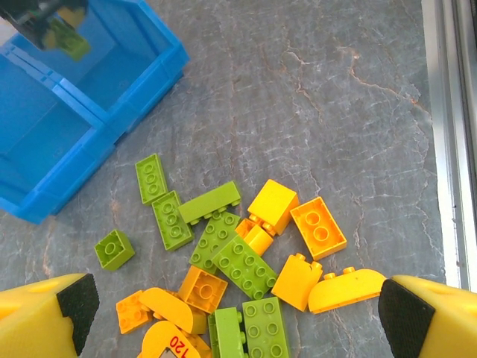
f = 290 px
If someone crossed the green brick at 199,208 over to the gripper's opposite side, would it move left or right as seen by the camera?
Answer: Right
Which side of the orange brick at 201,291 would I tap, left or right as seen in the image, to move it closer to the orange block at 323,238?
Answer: Left
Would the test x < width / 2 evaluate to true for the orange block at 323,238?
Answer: No
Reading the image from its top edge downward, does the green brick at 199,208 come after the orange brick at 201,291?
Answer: No
